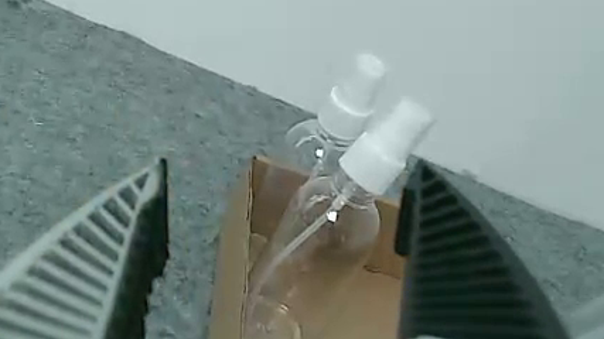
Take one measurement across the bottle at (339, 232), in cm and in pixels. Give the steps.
Physical span: about 4.9 cm
Opposite edges: (289, 205), (371, 250)
Span in pixels = sqrt((371 - 289)^2 + (250 - 205)^2) = 94 px
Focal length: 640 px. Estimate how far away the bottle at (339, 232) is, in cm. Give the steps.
Distance = focal length * physical span / span in pixels = 640 * 4.9 / 94 = 33.4 cm
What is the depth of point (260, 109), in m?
0.577
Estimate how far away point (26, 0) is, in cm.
59.1
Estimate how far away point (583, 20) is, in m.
0.547
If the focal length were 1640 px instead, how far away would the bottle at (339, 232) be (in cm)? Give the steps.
Distance = focal length * physical span / span in pixels = 1640 * 4.9 / 94 = 85.5 cm
